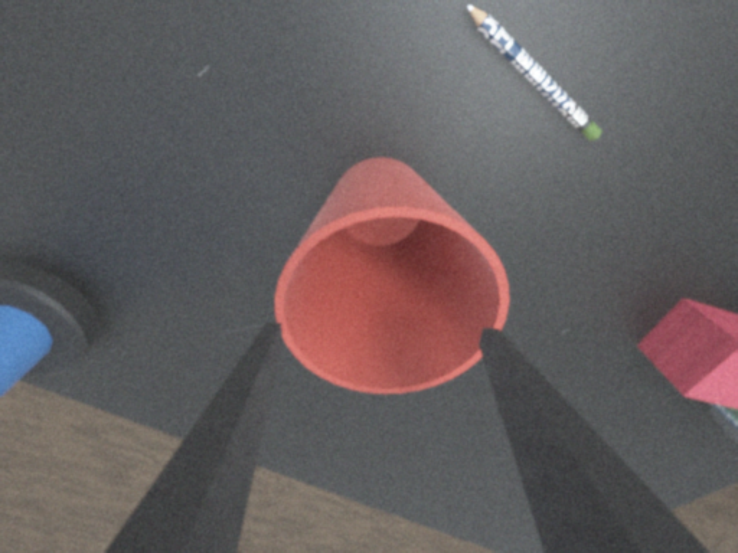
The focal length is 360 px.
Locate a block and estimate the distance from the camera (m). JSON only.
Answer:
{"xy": [698, 352], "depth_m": 0.247}

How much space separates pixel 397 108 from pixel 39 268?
0.263 m

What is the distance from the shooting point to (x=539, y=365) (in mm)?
302

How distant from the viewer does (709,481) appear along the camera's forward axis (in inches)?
15.97

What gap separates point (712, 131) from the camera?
0.666ft

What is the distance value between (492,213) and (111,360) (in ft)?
1.043

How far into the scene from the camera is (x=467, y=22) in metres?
0.174

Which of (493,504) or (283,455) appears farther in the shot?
(493,504)

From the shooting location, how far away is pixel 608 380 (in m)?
0.313

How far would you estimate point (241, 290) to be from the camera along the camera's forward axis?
10.12 inches

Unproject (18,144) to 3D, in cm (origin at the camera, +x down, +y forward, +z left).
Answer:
(-7.5, 20.2, 20.0)

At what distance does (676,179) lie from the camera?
0.218 metres

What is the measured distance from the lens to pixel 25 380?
0.998ft

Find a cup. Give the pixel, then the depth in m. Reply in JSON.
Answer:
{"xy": [389, 285], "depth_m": 0.202}

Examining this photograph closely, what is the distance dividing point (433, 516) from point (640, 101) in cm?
47.0

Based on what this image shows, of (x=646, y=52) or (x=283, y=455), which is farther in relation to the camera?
(x=283, y=455)

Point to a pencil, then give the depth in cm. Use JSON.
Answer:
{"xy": [534, 72], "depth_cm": 18.0}

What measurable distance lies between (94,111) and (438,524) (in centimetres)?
53.9

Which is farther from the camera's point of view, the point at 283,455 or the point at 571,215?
the point at 283,455

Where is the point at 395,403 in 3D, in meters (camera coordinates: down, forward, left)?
(0.117, 0.326, -0.025)
